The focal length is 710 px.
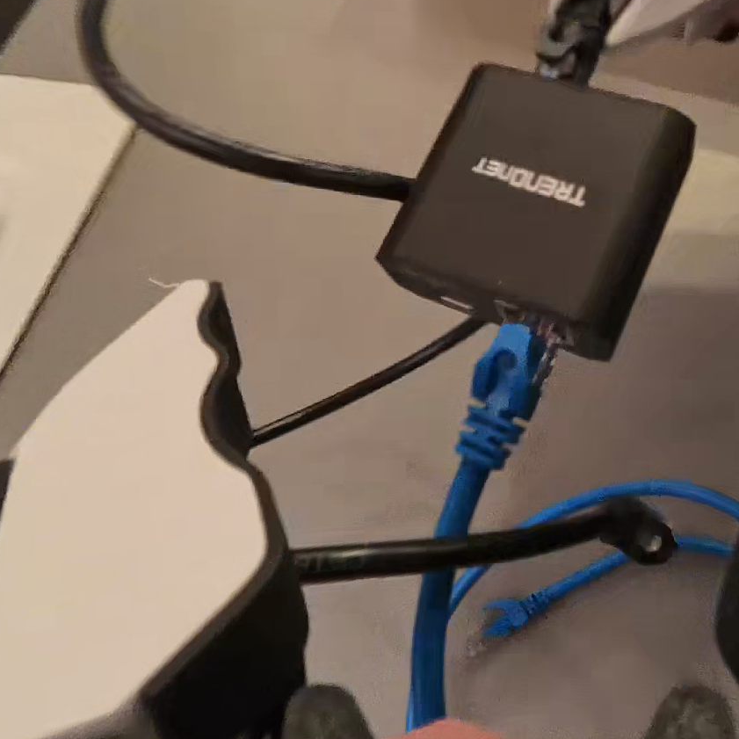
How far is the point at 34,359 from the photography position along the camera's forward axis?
0.41 meters

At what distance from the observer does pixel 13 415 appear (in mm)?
399

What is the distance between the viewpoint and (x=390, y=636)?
31.0cm

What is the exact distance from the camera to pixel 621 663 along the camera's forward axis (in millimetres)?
280

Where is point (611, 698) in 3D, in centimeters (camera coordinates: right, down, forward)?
(10.0, 13.0, 27.7)

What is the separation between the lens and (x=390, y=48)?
1.424 ft

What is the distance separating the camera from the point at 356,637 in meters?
0.31

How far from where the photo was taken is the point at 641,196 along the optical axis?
0.12 meters

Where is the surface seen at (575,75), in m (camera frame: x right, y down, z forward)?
(0.048, -0.067, 0.150)

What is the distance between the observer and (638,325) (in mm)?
328

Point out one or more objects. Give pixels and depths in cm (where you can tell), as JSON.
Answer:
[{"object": "blue cord", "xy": [496, 402]}, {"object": "free blue plug", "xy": [510, 618], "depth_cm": 28.8}, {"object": "black switch", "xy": [538, 202], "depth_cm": 12.6}]
